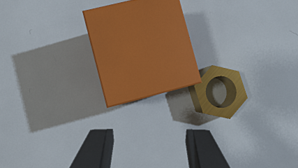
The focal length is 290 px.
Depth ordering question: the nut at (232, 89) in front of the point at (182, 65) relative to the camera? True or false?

false

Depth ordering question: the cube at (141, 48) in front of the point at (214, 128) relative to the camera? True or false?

true

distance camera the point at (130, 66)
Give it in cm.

15.0 centimeters

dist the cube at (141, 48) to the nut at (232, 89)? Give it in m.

0.081 meters

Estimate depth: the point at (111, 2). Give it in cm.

20.3 centimeters

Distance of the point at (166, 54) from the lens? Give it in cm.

15.3 centimeters

